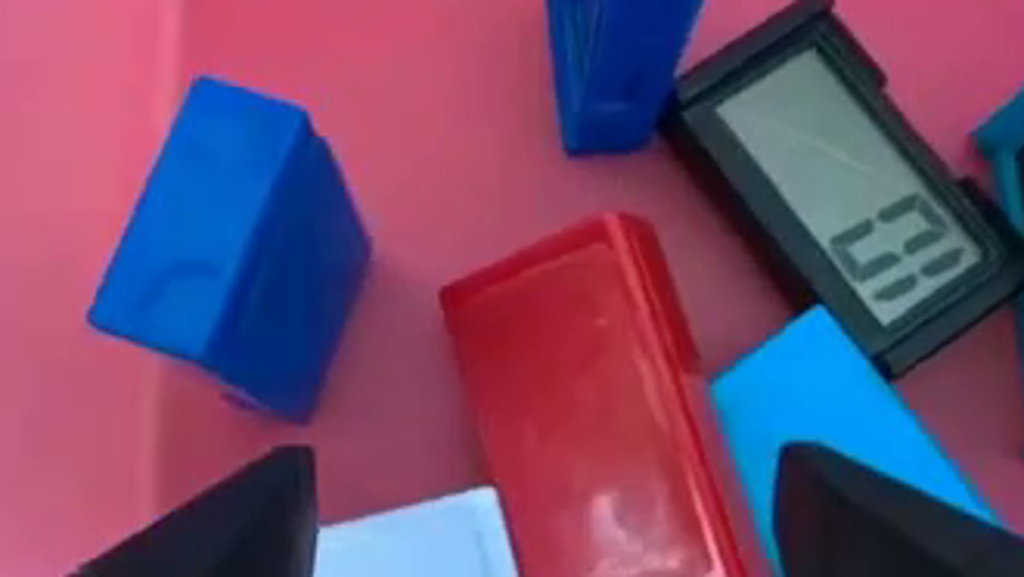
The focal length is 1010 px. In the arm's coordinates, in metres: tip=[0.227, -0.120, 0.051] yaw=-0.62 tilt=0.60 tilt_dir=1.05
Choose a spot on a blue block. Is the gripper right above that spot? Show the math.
Blue block: at (243, 249)
Going straight down, the gripper lands at: (554, 506)
Offset right in the image ≈ -0.038 m
Offset up in the image ≈ 0.028 m
Image right, in the arm's axes = (cos(yaw), sin(yaw)) = (cos(-0.62), sin(-0.62)) = (0.814, -0.581)
Image up, in the arm's axes = (-sin(yaw), cos(yaw)) = (0.581, 0.814)
Move = offset right · image right + offset up · image up = -0.038 · (0.814, -0.581) + 0.028 · (0.581, 0.814) = (-0.015, 0.045) m
New position = tip + move = (0.227, -0.120) + (-0.015, 0.045) = (0.212, -0.075) m
Distance to move = √((-0.015)² + 0.045²) = 0.047 m
Lined up (within 0.02 m)? 0.047 ≥ 0.02, so no
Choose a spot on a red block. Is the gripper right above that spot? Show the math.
Red block: at (569, 327)
Going straight down, the gripper lands at: (554, 506)
Offset right in the image ≈ 0.003 m
Offset up in the image ≈ 0.027 m
Image right, in the arm's axes = (cos(yaw), sin(yaw)) = (cos(-0.62), sin(-0.62)) = (0.814, -0.581)
Image up, in the arm's axes = (-sin(yaw), cos(yaw)) = (0.581, 0.814)
Move = offset right · image right + offset up · image up = 0.003 · (0.814, -0.581) + 0.027 · (0.581, 0.814) = (0.018, 0.020) m
New position = tip + move = (0.227, -0.120) + (0.018, 0.020) = (0.245, -0.100) m
Distance to move = √(0.018² + 0.020²) = 0.027 m
Lined up (within 0.02 m)? 0.027 ≥ 0.02, so no
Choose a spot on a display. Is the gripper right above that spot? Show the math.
Display: at (885, 243)
Going straight down, the gripper lands at: (554, 506)
Offset right in the image ≈ 0.057 m
Offset up in the image ≈ 0.043 m
Image right, in the arm's axes = (cos(yaw), sin(yaw)) = (cos(-0.62), sin(-0.62)) = (0.814, -0.581)
Image up, in the arm's axes = (-sin(yaw), cos(yaw)) = (0.581, 0.814)
Move = offset right · image right + offset up · image up = 0.057 · (0.814, -0.581) + 0.043 · (0.581, 0.814) = (0.071, 0.002) m
New position = tip + move = (0.227, -0.120) + (0.071, 0.002) = (0.298, -0.118) m
Distance to move = √(0.071² + 0.002²) = 0.071 m
Lined up (within 0.02 m)? 0.071 ≥ 0.02, so no
